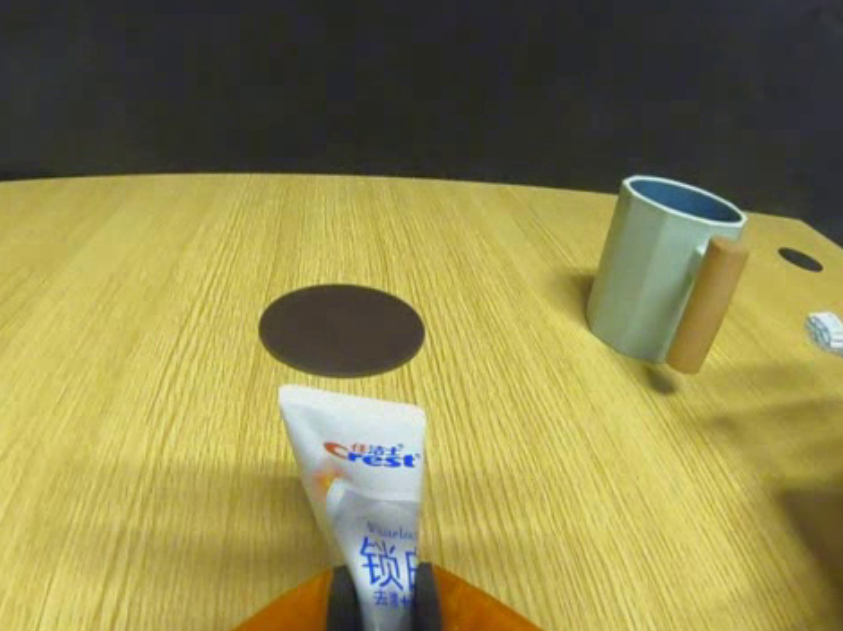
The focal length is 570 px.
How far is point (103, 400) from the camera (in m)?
0.267
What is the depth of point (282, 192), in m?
0.524
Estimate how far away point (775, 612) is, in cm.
17.9
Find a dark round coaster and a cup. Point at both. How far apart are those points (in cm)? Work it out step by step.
Dark round coaster: at (339, 330), depth ≈ 33.9 cm
Cup: at (675, 255), depth ≈ 28.9 cm
Difference across the image ≈ 19.4 cm
Depth difference = 33.9 - 28.9 = 5.0 cm
Straight-line distance = sqrt(difference across the image^2 + depth difference^2) = sqrt(19.4^2 + 5.0^2) = 20.0 cm
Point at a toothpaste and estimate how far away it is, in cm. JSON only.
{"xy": [372, 506], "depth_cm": 13.5}
